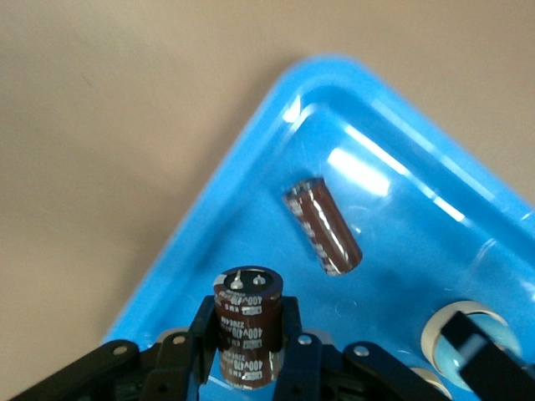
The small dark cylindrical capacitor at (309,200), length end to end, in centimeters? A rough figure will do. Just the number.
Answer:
6
